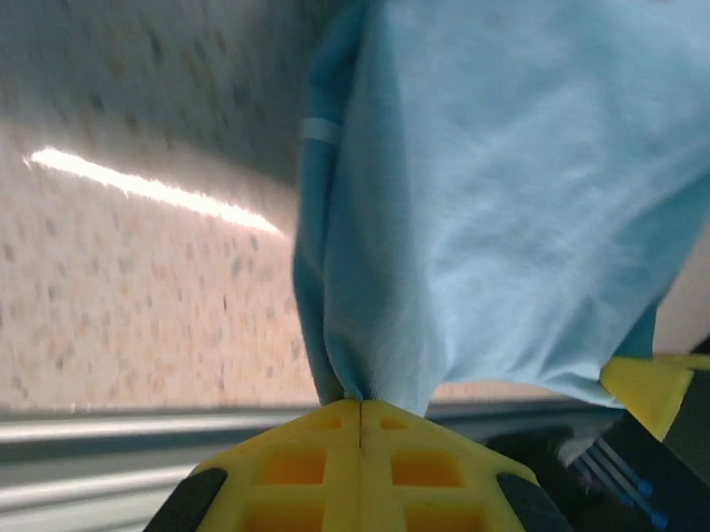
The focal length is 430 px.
> Find the distance between point (x=324, y=495) and point (x=254, y=96). (Unit: inches)
approx. 3.6 in
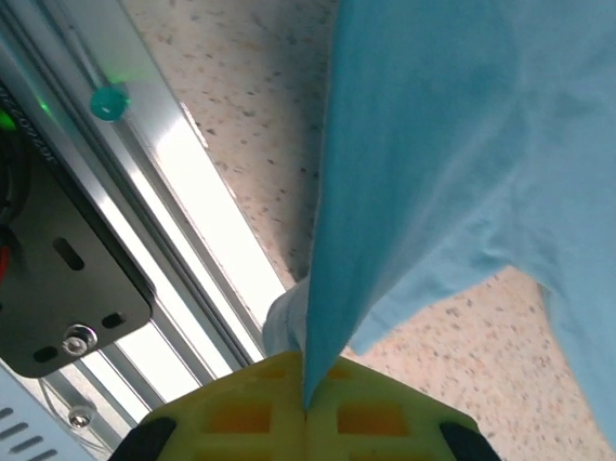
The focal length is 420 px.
> Find the distance between point (x=234, y=37) and point (x=263, y=227). (Unit: inches)
approx. 3.1 in
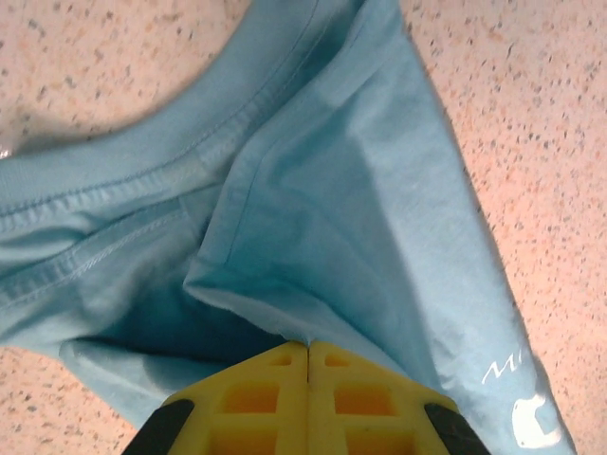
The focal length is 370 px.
> Find the distance between point (x=385, y=59) and point (x=538, y=46). (Unit: inches)
approx. 3.1 in
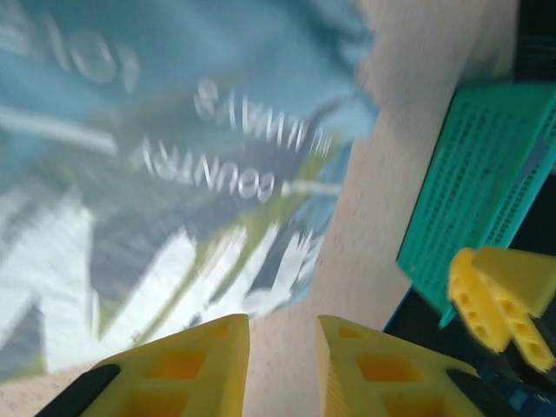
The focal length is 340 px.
> Find the distance between point (x=387, y=233) and point (x=413, y=360). (Unit: inches)
approx. 16.3 in
